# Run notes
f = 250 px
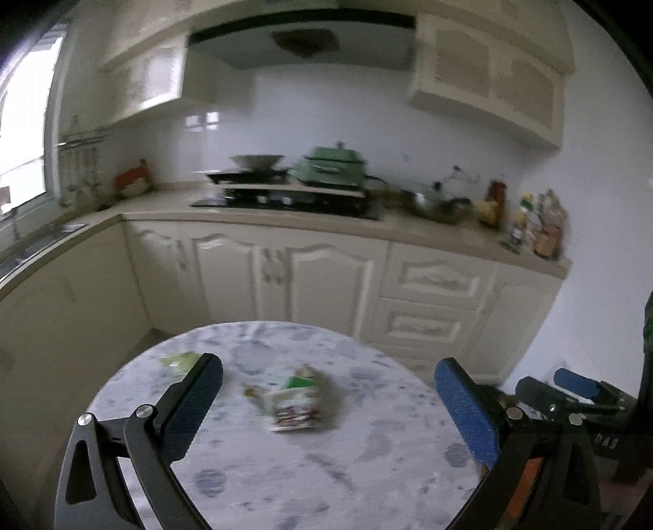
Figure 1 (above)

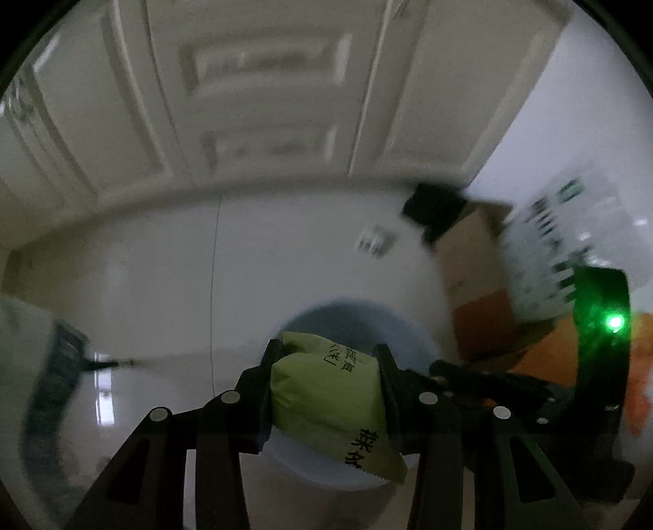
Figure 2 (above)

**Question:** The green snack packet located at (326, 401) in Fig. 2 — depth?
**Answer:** 8.1 cm

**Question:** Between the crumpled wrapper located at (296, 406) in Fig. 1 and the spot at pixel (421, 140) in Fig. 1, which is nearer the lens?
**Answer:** the crumpled wrapper located at (296, 406) in Fig. 1

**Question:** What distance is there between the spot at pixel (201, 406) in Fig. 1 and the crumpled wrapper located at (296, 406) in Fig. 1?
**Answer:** 22.8 cm

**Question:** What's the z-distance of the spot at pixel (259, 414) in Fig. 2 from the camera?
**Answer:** 7.1 cm

